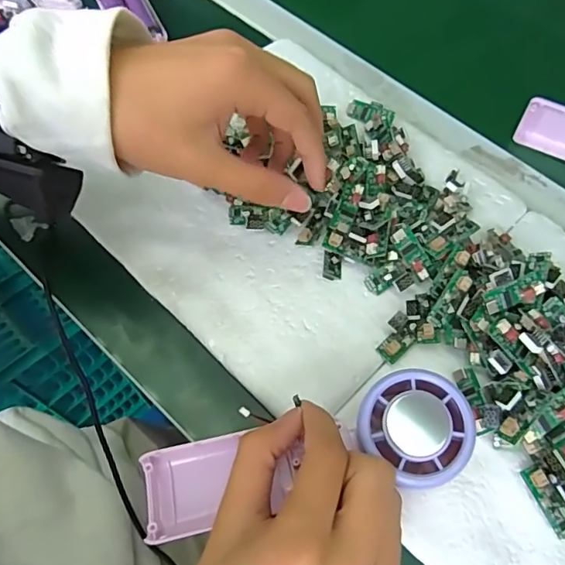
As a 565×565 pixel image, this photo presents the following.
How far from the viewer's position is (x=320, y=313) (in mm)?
318

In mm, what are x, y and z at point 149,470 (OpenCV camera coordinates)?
(-66, 96, 254)

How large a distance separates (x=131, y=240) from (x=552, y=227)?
0.304 meters

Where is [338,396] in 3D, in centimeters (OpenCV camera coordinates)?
(3.5, 6.9, 29.4)

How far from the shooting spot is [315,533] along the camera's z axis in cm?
18.5

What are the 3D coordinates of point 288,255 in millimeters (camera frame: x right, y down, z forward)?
(5, -18, 341)

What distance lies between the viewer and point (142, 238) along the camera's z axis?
1.155 feet

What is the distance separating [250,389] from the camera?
29.8cm

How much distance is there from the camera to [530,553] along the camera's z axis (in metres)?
0.248

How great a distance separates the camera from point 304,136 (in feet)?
0.922

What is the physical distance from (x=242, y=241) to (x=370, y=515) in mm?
205

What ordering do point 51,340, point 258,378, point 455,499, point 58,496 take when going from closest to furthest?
point 455,499 → point 258,378 → point 58,496 → point 51,340

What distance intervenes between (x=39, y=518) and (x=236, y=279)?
195 millimetres

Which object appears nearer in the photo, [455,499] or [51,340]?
[455,499]

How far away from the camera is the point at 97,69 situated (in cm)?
24.6

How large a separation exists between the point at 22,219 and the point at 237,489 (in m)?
0.260

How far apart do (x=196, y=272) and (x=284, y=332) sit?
7.5 cm

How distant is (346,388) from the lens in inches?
11.64

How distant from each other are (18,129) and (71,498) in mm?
234

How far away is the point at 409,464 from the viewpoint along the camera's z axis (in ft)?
0.731

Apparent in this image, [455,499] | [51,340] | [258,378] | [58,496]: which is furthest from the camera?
[51,340]

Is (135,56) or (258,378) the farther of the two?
(258,378)

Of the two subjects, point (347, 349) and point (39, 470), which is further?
point (39, 470)
